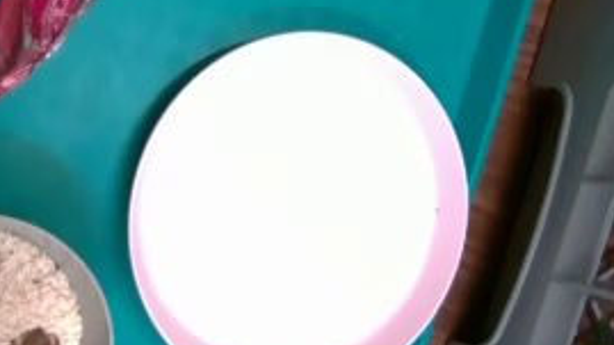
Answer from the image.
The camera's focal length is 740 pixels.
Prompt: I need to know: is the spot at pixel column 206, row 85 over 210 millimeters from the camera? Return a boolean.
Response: True

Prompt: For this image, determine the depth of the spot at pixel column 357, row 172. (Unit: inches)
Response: 16.1 inches from the camera.

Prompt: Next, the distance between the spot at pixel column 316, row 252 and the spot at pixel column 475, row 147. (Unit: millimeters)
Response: Approximately 108 millimeters.

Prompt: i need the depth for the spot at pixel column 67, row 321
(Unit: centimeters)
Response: Approximately 32.7 centimeters.

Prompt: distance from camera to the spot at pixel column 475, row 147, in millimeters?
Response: Approximately 437 millimeters.

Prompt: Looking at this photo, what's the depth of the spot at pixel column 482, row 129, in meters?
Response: It's about 0.436 meters away.

